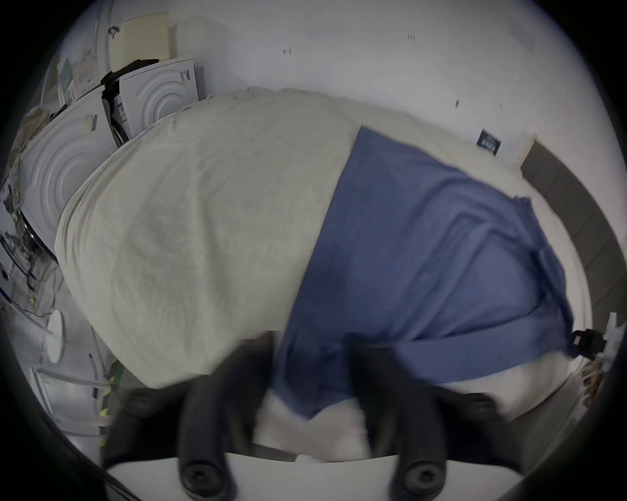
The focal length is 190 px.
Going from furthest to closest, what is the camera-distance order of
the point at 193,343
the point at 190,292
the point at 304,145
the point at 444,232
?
the point at 304,145, the point at 444,232, the point at 190,292, the point at 193,343

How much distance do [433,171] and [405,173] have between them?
0.255 ft

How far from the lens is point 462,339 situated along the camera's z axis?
0.128 meters

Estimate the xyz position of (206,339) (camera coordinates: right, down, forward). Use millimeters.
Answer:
(-81, 67, 116)

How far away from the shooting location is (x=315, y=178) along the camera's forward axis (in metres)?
0.229

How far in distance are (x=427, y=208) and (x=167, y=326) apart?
309 millimetres

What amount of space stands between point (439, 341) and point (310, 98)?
2.703ft

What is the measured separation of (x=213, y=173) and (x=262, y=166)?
0.073 m

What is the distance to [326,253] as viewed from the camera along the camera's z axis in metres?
0.166

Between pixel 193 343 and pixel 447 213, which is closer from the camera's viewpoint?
pixel 193 343

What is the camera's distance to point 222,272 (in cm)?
14.8

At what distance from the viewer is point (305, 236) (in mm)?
177

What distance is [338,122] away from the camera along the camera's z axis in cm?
37.0

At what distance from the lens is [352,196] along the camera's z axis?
21.3 centimetres

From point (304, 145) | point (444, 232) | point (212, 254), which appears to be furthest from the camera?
point (304, 145)

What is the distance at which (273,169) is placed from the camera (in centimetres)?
23.6

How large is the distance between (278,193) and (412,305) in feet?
0.606

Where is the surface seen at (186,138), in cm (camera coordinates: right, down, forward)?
(-29.6, -26.3, 31.3)

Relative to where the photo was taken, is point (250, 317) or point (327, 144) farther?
point (327, 144)

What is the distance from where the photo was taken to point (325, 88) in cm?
76.8

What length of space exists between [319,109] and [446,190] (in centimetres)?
42.4

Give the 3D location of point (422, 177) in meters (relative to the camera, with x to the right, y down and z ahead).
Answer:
(0.177, -0.120, 0.254)

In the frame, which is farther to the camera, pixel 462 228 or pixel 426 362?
pixel 462 228
